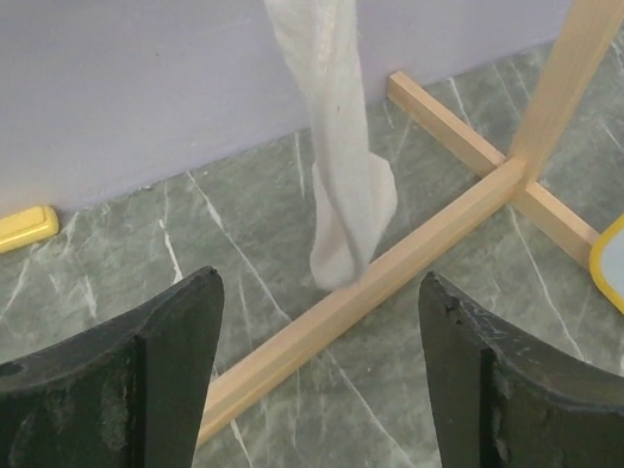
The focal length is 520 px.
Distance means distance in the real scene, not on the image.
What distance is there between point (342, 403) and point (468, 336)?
23.1 centimetres

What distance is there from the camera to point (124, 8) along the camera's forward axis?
0.969 feet

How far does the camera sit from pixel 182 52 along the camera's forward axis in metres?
0.332

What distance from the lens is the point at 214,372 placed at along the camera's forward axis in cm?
32.2

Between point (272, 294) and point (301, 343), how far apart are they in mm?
66

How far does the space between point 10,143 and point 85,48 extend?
82mm

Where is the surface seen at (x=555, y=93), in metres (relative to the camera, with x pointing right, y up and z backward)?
(0.142, 0.082, -0.288)

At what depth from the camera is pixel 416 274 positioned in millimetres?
344

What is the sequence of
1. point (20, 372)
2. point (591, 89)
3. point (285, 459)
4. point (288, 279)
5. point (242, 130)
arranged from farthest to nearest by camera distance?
point (591, 89) > point (242, 130) > point (288, 279) > point (285, 459) > point (20, 372)

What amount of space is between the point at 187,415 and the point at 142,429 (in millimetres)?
27

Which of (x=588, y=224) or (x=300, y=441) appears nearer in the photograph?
(x=300, y=441)

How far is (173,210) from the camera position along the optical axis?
0.387 metres

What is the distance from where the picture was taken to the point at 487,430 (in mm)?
80

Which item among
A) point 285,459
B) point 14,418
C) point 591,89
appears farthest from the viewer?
point 591,89

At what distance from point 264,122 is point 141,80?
0.333 ft

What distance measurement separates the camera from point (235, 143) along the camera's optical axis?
0.408 m

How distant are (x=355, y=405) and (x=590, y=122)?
0.306 metres

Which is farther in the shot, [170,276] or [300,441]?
[170,276]

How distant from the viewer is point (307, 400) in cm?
31.1

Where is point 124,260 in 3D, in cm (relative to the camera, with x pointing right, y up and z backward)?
(-13.0, -1.8, -36.6)

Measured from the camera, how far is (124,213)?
0.387 metres

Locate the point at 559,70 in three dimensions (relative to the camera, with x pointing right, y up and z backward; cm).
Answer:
(13.9, 9.1, -27.7)

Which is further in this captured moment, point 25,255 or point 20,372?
point 25,255
